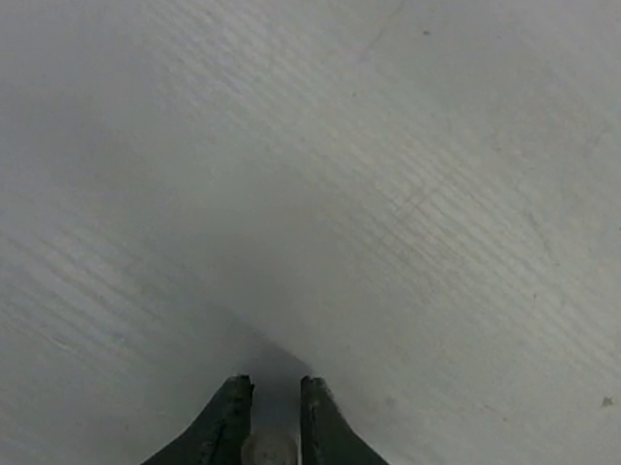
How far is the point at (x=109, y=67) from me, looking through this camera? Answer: Its depth is about 0.142 m.
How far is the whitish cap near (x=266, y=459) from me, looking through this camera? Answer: Its depth is about 0.146 m.
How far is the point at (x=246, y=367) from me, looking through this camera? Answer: Its depth is about 0.148 m.
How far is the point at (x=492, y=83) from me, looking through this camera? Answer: Its depth is about 0.145 m.
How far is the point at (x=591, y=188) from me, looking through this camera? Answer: Its depth is about 0.148 m.
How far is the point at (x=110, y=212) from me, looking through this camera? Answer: Its depth is about 0.144 m.
